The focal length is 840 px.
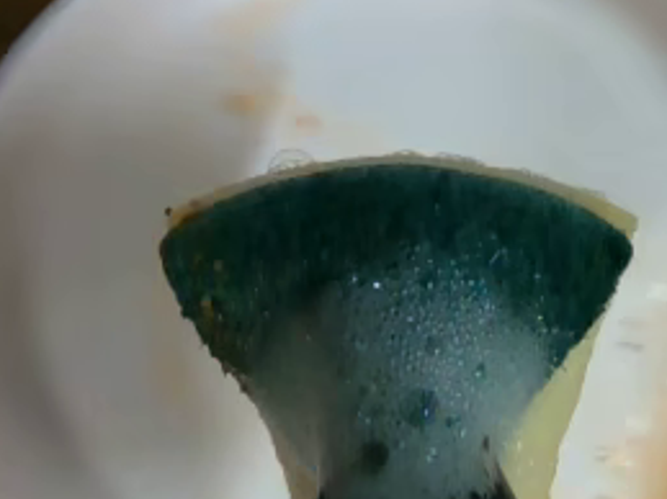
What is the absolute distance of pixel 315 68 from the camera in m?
0.180

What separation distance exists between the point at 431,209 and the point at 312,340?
1.8cm

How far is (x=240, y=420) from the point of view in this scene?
0.191 metres

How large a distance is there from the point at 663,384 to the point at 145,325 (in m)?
0.115

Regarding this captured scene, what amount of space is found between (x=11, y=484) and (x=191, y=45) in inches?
3.97

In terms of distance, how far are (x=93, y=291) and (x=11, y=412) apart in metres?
0.030

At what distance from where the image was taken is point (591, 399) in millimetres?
181

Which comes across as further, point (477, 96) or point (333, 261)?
point (477, 96)

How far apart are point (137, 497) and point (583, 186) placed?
0.119 m

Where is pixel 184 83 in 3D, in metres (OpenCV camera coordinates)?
(-0.031, -0.036, 0.181)

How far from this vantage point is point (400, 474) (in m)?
0.080

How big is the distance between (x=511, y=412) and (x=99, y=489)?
0.130m

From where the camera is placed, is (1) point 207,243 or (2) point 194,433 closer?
(1) point 207,243

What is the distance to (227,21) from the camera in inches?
6.97

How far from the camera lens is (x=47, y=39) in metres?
0.173

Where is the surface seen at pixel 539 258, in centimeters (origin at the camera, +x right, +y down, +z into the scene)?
(2.2, 0.1, 8.7)

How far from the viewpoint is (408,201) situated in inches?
3.36

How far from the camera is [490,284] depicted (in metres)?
0.086

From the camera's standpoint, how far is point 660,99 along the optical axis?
0.572 ft

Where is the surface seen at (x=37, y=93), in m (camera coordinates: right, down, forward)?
(-0.061, -0.032, 0.178)
